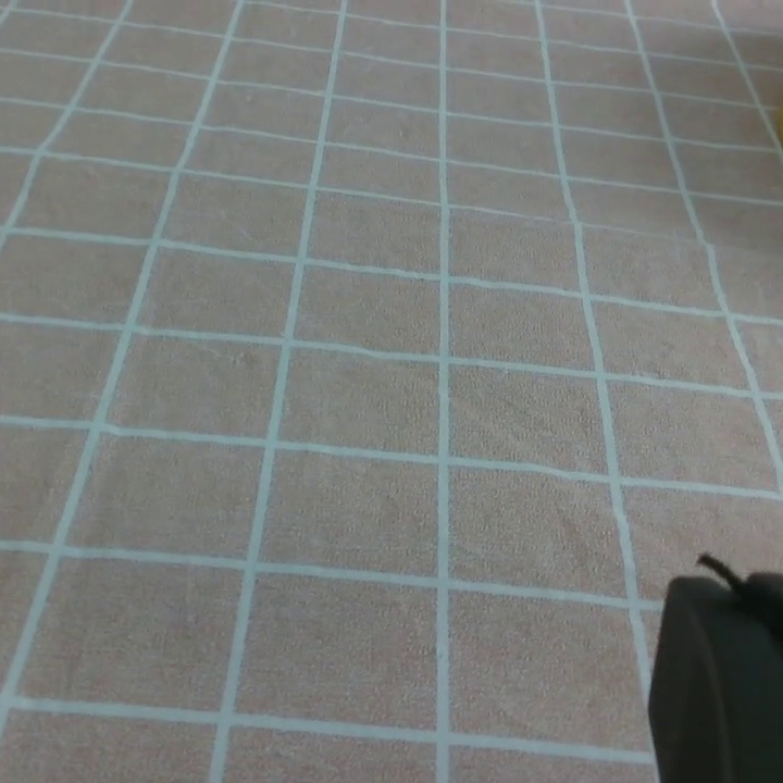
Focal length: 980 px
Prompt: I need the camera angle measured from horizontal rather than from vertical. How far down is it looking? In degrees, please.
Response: approximately 44 deg

